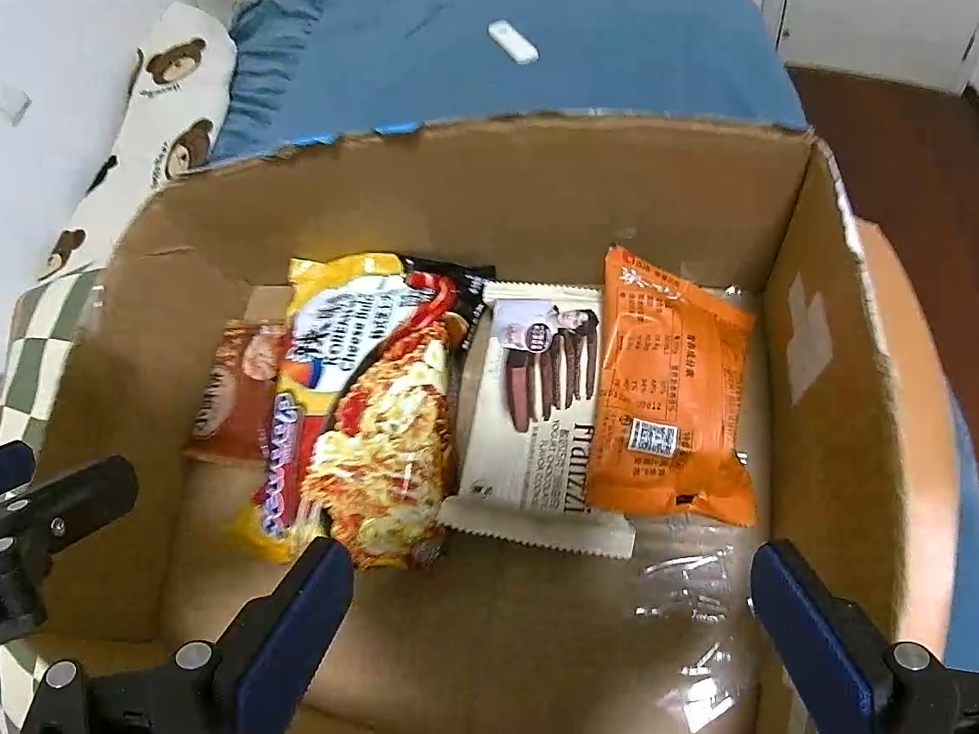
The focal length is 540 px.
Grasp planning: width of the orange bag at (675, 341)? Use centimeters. 5.6 centimeters.
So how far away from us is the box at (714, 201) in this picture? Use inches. 8.2 inches.
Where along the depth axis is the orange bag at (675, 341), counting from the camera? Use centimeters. 20.6 centimeters.
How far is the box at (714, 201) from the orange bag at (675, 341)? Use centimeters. 6.5 centimeters.
